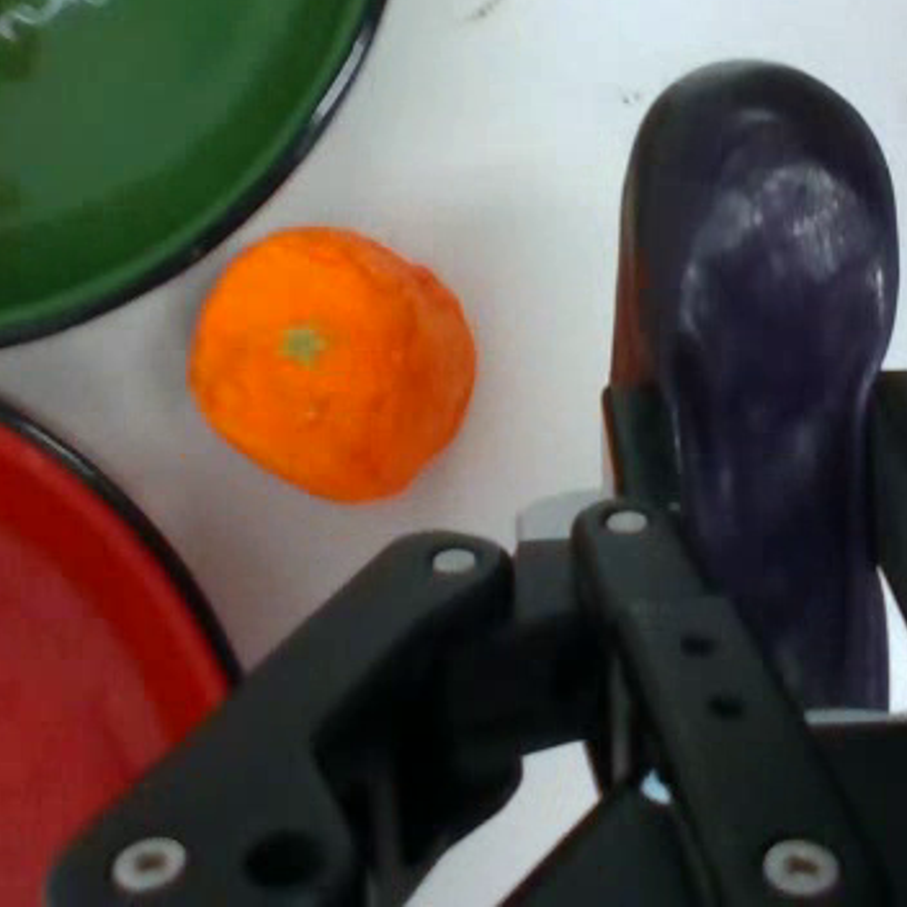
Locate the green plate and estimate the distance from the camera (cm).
(210, 57), 38 centimetres

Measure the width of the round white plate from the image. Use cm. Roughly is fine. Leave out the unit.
no round white plate visible

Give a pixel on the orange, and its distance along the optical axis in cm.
(333, 362), 32 centimetres

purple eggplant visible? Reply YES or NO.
YES

